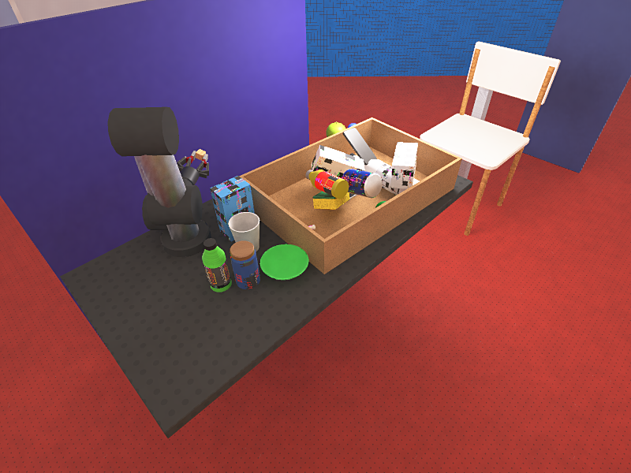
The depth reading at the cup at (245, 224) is 4 feet.
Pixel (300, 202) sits 4 feet from the camera.
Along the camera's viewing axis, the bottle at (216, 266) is 3 feet out.
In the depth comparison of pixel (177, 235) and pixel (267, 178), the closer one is pixel (177, 235).
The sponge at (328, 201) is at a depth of 4 feet.
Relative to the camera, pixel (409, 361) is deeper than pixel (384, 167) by 1 foot.
